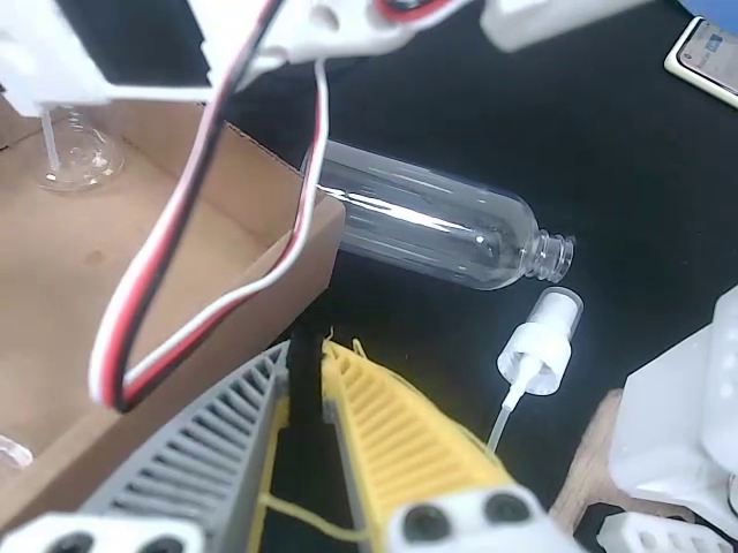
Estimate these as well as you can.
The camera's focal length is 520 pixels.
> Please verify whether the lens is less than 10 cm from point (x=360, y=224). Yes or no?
No
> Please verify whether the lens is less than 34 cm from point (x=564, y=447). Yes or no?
Yes
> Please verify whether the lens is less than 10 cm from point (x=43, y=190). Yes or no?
No
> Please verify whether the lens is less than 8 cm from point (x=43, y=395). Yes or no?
No
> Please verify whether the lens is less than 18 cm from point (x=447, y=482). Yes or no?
Yes
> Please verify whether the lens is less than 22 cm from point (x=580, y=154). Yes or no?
No
